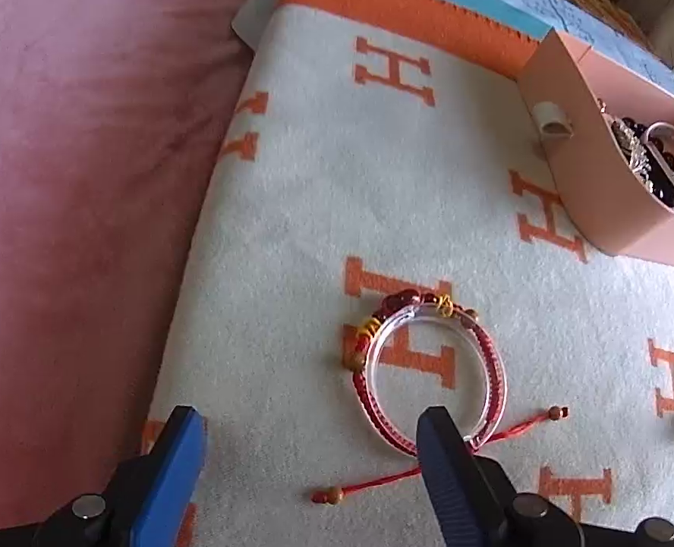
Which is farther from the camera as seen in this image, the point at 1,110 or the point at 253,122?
the point at 1,110

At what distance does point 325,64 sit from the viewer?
0.23 meters

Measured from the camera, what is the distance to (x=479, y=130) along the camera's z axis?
241 millimetres

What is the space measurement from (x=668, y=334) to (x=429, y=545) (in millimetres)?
190

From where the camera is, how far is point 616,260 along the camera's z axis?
0.23 metres

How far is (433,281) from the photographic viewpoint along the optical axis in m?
0.19

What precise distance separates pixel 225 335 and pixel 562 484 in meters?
0.15

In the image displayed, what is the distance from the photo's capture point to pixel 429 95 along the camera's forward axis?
0.24 metres

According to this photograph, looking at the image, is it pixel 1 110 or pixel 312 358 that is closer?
pixel 312 358

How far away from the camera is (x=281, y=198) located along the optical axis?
0.19m

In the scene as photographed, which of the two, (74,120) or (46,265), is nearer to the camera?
(46,265)

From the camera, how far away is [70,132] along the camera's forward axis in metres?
0.32

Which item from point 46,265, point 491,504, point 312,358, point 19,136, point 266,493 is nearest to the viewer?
point 491,504

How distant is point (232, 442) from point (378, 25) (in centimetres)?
25.0

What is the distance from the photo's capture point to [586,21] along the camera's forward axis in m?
0.40

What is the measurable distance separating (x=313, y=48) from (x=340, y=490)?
216 millimetres

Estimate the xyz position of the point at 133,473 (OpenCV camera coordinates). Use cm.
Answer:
(-4.1, 4.0, 8.1)

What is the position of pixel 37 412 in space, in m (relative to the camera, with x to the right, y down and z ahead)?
(-0.181, 0.084, 0.232)

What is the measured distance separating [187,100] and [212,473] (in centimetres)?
32.9

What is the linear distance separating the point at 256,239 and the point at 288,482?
8.9 cm

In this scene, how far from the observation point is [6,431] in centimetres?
22.0

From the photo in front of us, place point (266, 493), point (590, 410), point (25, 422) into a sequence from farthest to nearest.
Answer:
point (25, 422) → point (590, 410) → point (266, 493)

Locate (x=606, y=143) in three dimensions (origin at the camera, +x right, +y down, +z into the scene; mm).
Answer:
(137, -66, 202)
